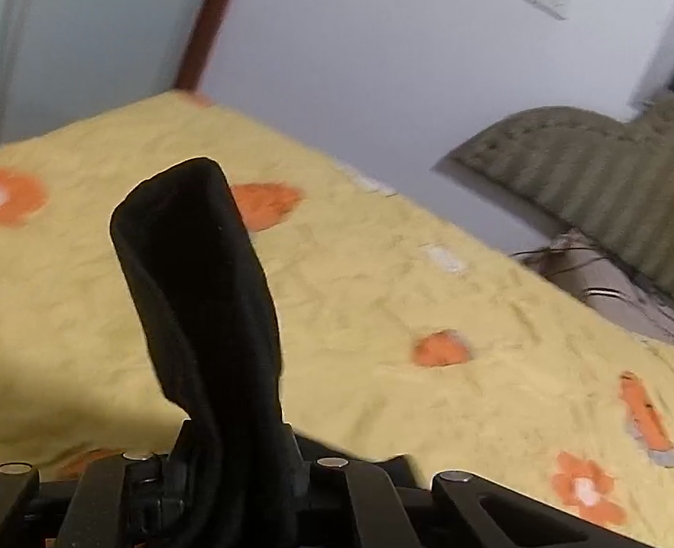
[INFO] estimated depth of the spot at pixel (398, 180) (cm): 158
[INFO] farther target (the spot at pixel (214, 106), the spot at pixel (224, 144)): spot at pixel (214, 106)
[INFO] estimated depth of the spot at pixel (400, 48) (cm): 143
